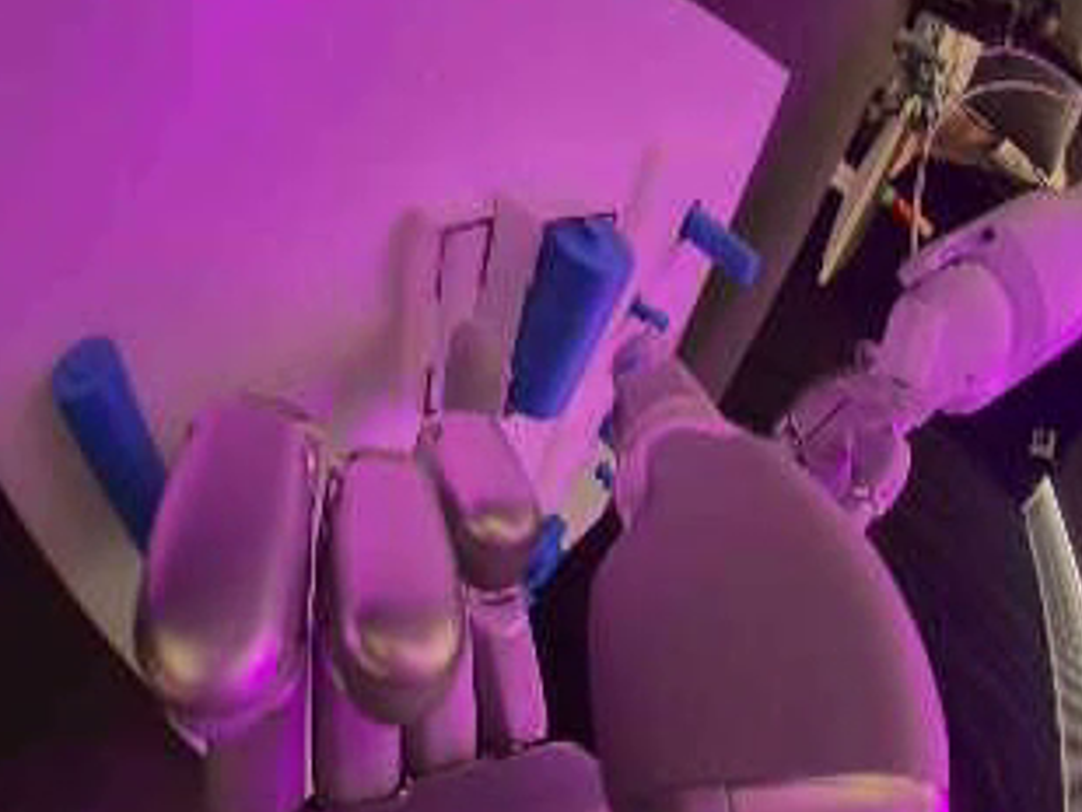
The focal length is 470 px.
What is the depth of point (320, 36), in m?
0.074
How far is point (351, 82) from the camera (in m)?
0.085
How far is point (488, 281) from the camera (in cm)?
13.8
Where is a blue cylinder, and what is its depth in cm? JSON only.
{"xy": [569, 309], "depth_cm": 14.8}
